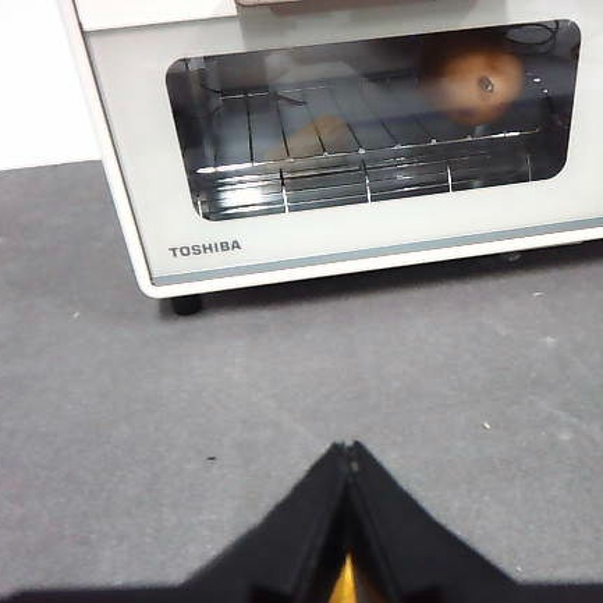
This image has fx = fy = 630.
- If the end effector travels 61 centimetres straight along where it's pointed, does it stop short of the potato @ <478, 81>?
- no
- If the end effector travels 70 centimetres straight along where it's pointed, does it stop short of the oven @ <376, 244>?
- no
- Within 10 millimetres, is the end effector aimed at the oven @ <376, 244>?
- no
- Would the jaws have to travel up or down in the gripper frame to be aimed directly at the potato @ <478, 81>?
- up
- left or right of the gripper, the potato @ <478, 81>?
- right
